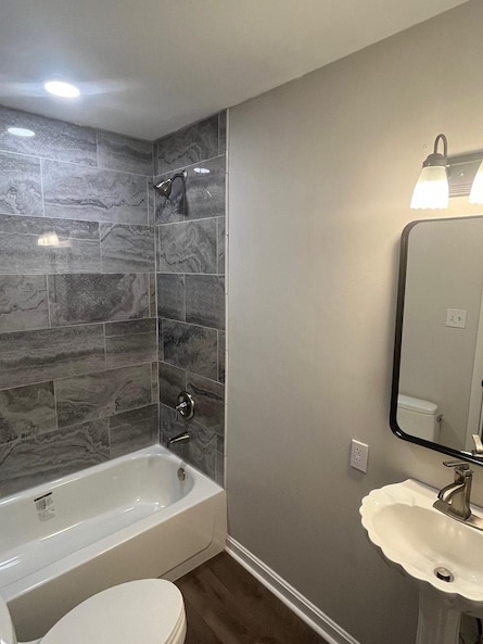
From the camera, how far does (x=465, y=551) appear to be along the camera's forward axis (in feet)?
3.77

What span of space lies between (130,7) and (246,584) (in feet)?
8.43

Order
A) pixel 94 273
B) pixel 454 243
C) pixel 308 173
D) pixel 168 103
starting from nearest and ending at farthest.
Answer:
pixel 454 243 → pixel 308 173 → pixel 168 103 → pixel 94 273

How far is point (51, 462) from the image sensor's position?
227 centimetres

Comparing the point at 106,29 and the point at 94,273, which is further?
the point at 94,273

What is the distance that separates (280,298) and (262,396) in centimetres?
52

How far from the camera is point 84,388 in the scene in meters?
2.36

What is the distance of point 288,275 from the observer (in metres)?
1.71

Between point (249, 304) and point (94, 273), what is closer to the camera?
point (249, 304)

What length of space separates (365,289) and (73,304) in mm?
1703

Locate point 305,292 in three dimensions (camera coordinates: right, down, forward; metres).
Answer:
(0.28, -0.13, 1.65)

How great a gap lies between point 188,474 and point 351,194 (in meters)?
1.92

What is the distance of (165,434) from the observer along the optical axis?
8.85 feet

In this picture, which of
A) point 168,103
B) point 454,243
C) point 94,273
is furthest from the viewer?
point 94,273

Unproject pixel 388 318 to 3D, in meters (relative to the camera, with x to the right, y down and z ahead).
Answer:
(0.55, -0.01, 1.40)

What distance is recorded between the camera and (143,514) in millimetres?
2482

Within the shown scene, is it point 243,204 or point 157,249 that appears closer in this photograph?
point 243,204

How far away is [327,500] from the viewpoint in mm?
1657

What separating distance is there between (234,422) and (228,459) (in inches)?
9.8

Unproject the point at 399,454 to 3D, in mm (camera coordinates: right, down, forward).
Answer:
(594, 496, 1391)

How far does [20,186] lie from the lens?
202cm

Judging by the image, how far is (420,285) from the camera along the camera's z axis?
4.25 feet

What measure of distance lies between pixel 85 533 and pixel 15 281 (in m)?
1.55
